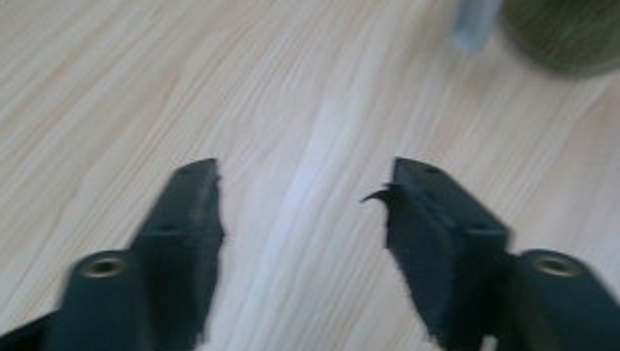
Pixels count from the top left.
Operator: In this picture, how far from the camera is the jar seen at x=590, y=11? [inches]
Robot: Maybe 8.8 inches.
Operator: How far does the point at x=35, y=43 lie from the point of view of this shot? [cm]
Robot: That's 34.0 centimeters.
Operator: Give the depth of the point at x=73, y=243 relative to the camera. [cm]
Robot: Looks like 22.6 centimeters.
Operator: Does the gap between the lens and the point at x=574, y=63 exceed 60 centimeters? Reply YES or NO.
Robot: NO.
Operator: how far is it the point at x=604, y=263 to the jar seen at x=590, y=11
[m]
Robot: About 0.122 meters.
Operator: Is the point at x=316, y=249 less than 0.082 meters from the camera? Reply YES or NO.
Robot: NO.
